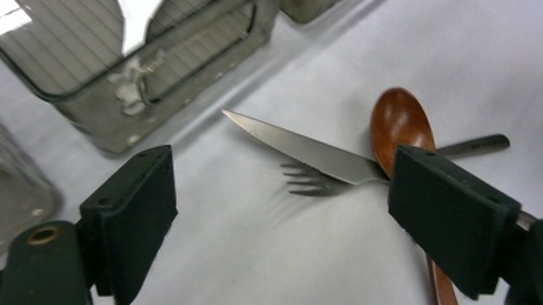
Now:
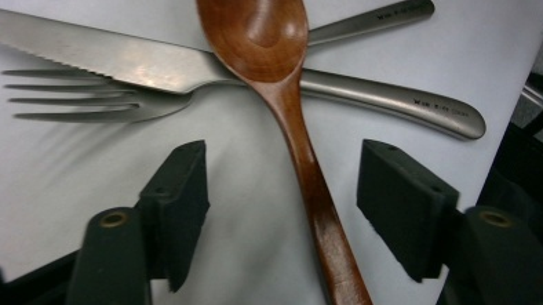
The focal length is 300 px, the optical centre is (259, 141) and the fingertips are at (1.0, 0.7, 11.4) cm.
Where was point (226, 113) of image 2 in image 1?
[375, 199]
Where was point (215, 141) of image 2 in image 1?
[368, 216]
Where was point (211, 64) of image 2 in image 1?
[373, 168]
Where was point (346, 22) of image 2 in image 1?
[451, 148]
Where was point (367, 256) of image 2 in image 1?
out of view
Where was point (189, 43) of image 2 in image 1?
[363, 154]
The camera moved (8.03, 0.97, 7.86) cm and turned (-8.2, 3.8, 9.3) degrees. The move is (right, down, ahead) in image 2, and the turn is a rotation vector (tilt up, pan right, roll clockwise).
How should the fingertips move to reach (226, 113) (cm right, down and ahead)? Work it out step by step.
Same point in image 1: (375, 199)
Lens distortion: small
Corrected for the turn = (375, 199) rotated by (8.2, -3.8, -9.3) degrees = (356, 138)
Disparity in x = 356 − 226 = 130 px
Pixels from centre = 356 − 259 = 97 px
Depth = (focal length × move right − pixels from centre × move ahead) / disparity = (300 × 8.03 − 97 × 7.86) / 130 = (2409 − 762.42) / 130 = 1646.58 / 130 = 12.7 cm
Right of the camera = (x − centre x) × depth / focal length = (226 − 259) × 12.7 / 300 = -1.4 cm
Down from the camera = (y − centre y) × depth / focal length = (113 − 141) × 12.7 / 300 = -1.2 cm
Offset = (right, down, depth) − fingertips = (-1.4, -1.2, 12.7) − (1.0, 0.7, 11.4) = (-2.4, -1.9, 1.3) cm
Would the fingertips close on that exact spot? no
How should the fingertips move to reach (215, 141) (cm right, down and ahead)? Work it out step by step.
Same point in image 1: (368, 216)
Lens distortion: small
Corrected for the turn = (368, 216) rotated by (8.2, -3.8, -9.3) degrees = (351, 155)
Disparity in x = 351 − 215 = 136 px
Pixels from centre = 351 − 259 = 92 px
Depth = (focal length × move right − pixels from centre × move ahead) / disparity = (300 × 8.03 − 92 × 7.86) / 136 = (2409 − 723.12) / 136 = 1685.88 / 136 = 12.4 cm
Right of the camera = (x − centre x) × depth / focal length = (215 − 259) × 12.4 / 300 = -1.8 cm
Down from the camera = (y − centre y) × depth / focal length = (141 − 141) × 12.4 / 300 = 0.0 cm
Offset = (right, down, depth) − fingertips = (-1.8, 0.0, 12.4) − (1.0, 0.7, 11.4) = (-2.8, -0.7, 1.0) cm
Would the fingertips close on that exact spot? maybe
